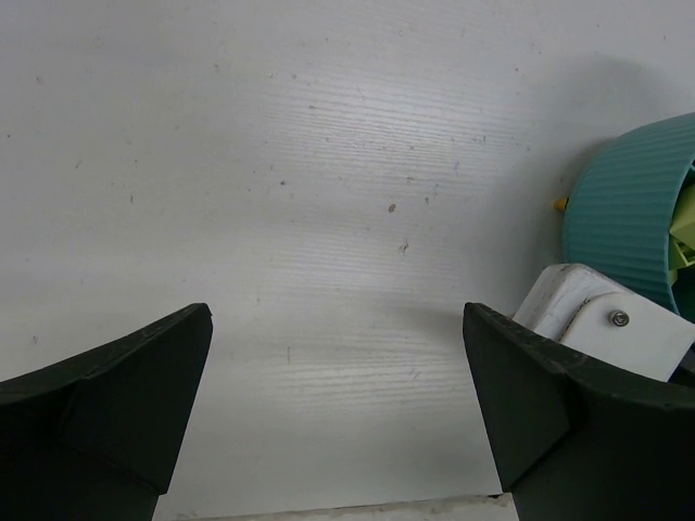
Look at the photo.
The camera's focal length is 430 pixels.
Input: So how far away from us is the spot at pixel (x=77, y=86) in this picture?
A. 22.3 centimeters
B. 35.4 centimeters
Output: A
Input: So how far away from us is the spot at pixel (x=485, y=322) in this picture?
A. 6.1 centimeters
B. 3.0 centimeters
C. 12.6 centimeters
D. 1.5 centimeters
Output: C
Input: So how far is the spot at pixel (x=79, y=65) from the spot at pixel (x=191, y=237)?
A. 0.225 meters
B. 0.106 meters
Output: B
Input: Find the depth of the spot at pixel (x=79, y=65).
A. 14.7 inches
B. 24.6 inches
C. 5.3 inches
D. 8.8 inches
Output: D
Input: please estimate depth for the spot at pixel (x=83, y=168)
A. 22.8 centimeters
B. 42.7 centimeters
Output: A
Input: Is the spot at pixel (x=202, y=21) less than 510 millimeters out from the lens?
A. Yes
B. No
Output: A
